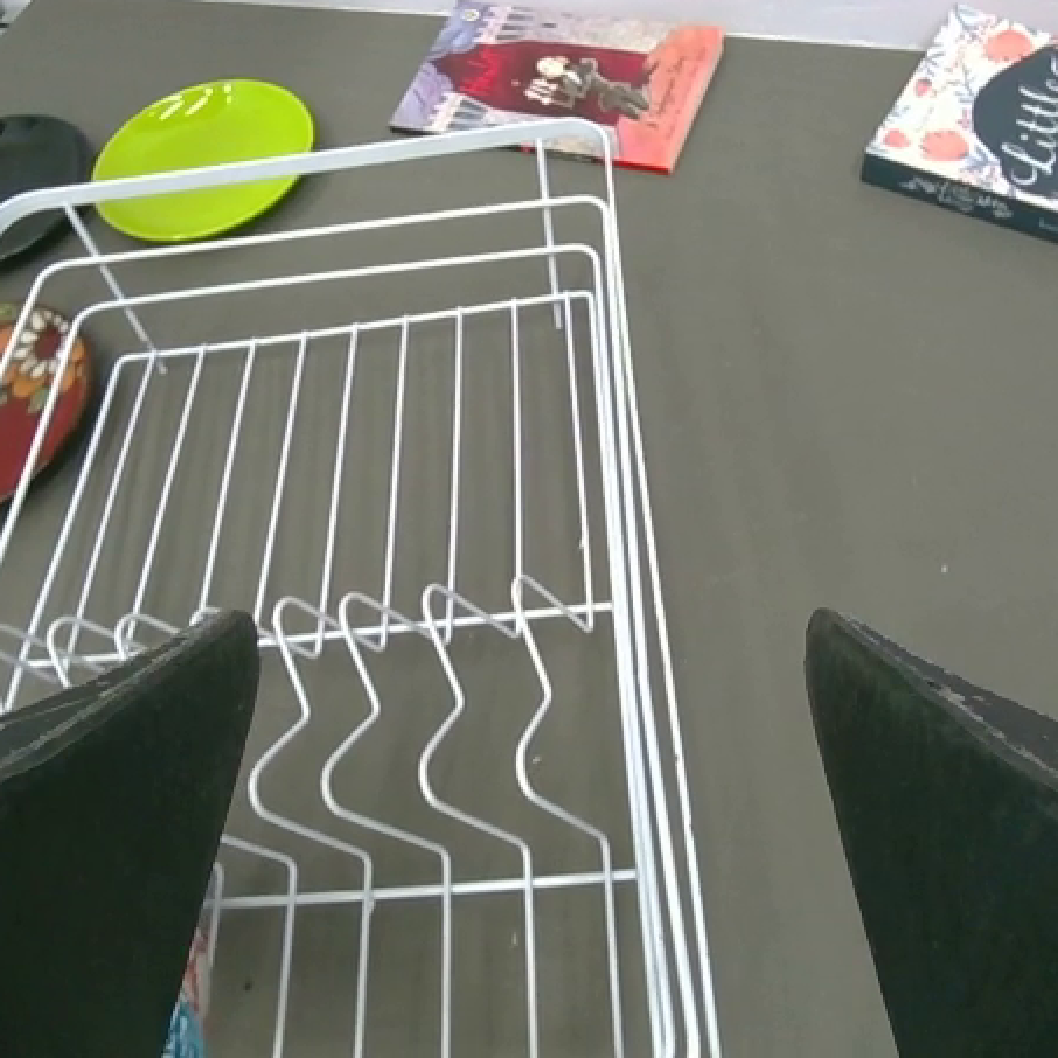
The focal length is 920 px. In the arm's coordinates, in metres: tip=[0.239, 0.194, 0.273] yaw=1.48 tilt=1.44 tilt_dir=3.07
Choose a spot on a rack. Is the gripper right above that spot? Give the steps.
Rack: pixel (456, 865)
Spot straight below the gripper: (627, 897)
Gap right in the image: about -0.071 m
Gap up in the image: about 0.014 m
Image right, in the arm's axes = (cos(yaw), sin(yaw)) = (cos(1.48), sin(1.48)) = (0.091, 0.996)
Image up, in the arm's axes = (-sin(yaw), cos(yaw)) = (-0.996, 0.091)
Move = gap right * image right + gap up * image up = -0.071 * (0.091, 0.996) + 0.014 * (-0.996, 0.091) = (-0.020, -0.069) m
Target = tip + move = (0.239, 0.194) + (-0.020, -0.069) = (0.219, 0.125) m
Length of the move = sqrt((-0.020)^2 + (-0.069)^2) = 0.072 m
Lined up (within 0.02 m)? 0.072 >= 0.02, so no
